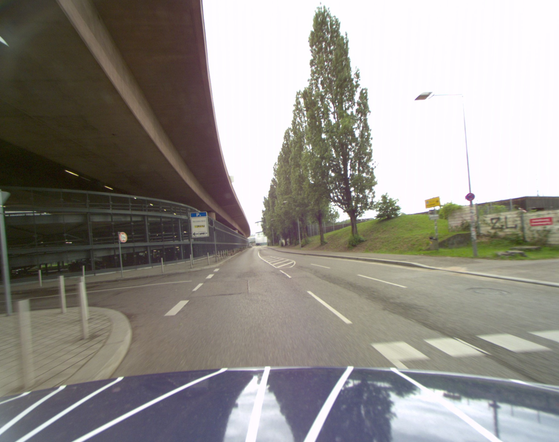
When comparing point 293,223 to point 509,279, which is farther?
point 293,223

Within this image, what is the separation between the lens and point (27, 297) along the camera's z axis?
33.5 ft

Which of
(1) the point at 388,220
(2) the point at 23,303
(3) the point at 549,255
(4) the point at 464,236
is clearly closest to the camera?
(2) the point at 23,303

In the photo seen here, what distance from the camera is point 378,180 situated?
25129 mm

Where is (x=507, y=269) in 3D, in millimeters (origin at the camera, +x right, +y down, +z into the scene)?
(8156, 1762, 9073)

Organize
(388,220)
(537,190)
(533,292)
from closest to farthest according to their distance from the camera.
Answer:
(533,292)
(388,220)
(537,190)

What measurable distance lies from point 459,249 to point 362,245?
1031 cm

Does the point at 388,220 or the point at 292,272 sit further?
the point at 388,220

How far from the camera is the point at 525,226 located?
14.5 meters

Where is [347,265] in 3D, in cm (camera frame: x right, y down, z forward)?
(376, 250, 1371)

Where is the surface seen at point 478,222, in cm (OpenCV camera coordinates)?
(1326, 19, 1710)

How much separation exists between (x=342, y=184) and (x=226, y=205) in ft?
117

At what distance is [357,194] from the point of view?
26484 millimetres

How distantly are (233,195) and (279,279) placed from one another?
39.3m

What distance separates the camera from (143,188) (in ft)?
89.6

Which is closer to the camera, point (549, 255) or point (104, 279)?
point (549, 255)

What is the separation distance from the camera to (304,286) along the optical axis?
8.25 meters

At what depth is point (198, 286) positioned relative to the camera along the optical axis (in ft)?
31.8

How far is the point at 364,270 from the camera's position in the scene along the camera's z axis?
11.5 meters

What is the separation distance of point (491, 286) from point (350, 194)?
2158 centimetres

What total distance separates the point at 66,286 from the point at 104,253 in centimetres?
526

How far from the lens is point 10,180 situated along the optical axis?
22722 millimetres

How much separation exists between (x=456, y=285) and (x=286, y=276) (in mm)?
6026
